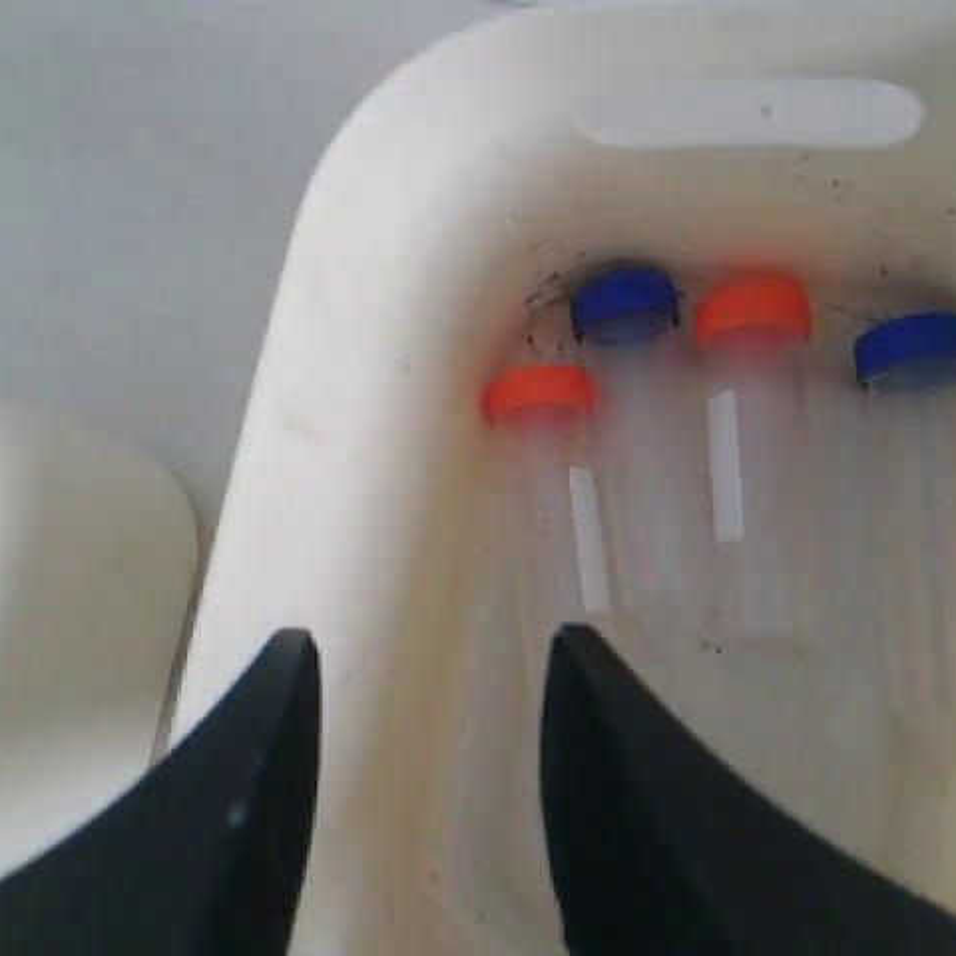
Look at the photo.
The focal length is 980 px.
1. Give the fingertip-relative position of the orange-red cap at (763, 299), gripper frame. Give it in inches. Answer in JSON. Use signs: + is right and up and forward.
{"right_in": 4.0, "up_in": 0.3, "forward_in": 7.6}
